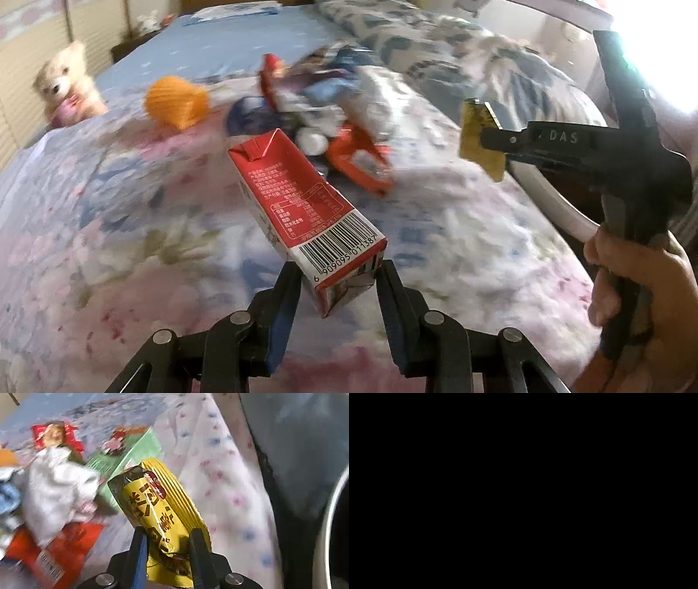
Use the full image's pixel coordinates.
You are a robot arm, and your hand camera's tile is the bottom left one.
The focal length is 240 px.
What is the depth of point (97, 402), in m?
0.57
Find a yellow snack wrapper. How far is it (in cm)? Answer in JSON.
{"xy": [159, 509], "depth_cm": 11.4}
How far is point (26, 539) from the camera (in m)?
0.17
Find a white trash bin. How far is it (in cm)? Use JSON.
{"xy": [328, 517], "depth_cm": 12.0}
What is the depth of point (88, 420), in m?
0.38
